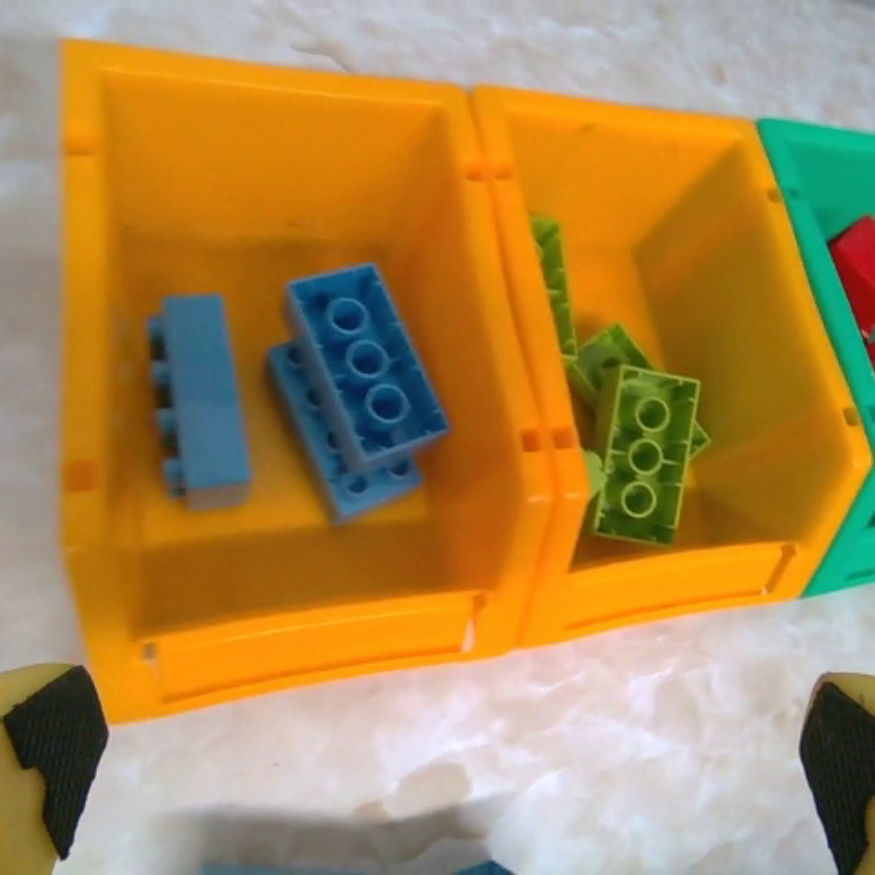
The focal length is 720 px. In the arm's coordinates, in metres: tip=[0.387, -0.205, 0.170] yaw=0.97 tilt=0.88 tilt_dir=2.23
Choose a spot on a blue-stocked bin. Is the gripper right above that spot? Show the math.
Blue-stocked bin: at (283, 119)
Spot straight below the gripper: (279, 711)
Offset right in the image ≈ -0.024 m
Offset up in the image ≈ 0.173 m
Image right, in the arm's axes = (cos(yaw), sin(yaw)) = (cos(0.97), sin(0.97)) = (0.565, 0.825)
Image up, in the arm's axes = (-sin(yaw), cos(yaw)) = (-0.825, 0.565)
Move = offset right * image right + offset up * image up = -0.024 * (0.565, 0.825) + 0.173 * (-0.825, 0.565) = (-0.156, 0.078) m
Goal = tip + move = (0.387, -0.205) + (-0.156, 0.078) = (0.231, -0.127) m
Length of the move = sqrt((-0.156)^2 + 0.078^2) = 0.174 m
Lined up (within 0.02 m)? 0.174 >= 0.02, so no
